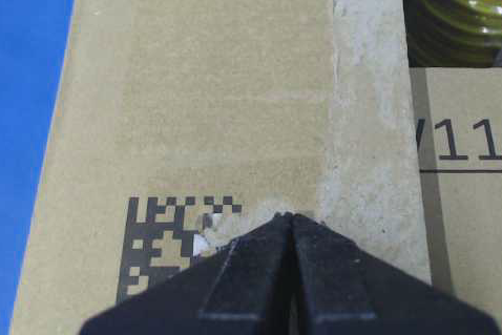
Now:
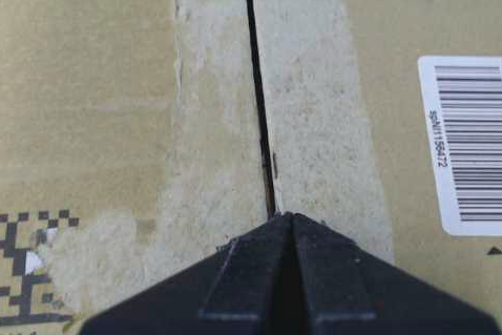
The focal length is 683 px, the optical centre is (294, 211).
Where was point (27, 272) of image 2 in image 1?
[195, 254]
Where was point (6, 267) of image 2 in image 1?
[175, 247]
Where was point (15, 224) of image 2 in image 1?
[183, 207]
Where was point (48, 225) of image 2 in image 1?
[213, 210]
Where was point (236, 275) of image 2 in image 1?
on the gripper
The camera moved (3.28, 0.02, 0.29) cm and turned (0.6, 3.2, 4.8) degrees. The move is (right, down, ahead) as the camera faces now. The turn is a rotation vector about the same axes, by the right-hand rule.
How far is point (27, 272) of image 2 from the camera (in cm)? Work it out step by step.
In image 1: (195, 254)
Lens distortion: small
Corrected for the turn = (195, 254) rotated by (-0.6, -3.2, -4.8) degrees = (160, 271)
Parallax in x = 160 - 27 = 133 px
Pixels from centre = 160 - 294 = -134 px
Depth = (focal length * move right - pixels from centre * move ahead) / parallax = (683 * 3.28 - (-134) * 0.29) / 133 = (2240.24 - (-38.86)) / 133 = 2279.1 / 133 = 17.1 cm
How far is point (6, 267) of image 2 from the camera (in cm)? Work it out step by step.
In image 1: (175, 247)
Lens distortion: small
Corrected for the turn = (175, 247) rotated by (-0.6, -3.2, -4.8) degrees = (139, 266)
Parallax in x = 139 - 6 = 133 px
Pixels from centre = 139 - 294 = -155 px
Depth = (focal length * move right - pixels from centre * move ahead) / parallax = (683 * 3.28 - (-155) * 0.29) / 133 = (2240.24 - (-44.95)) / 133 = 2285.19 / 133 = 17.2 cm
